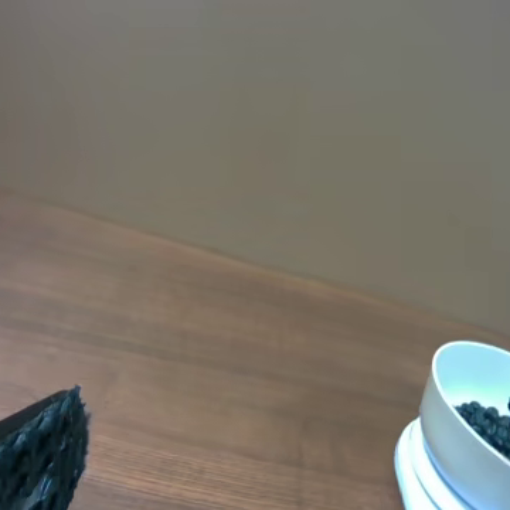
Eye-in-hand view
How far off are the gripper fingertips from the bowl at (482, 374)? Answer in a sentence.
The distance from the fingertips to the bowl is 37.5 cm.
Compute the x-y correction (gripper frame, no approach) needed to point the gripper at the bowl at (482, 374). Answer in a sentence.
To line the gripper up with the bowl at (482, 374) in its own frame, it should move 15.8 cm to the right and 21.4 cm down.
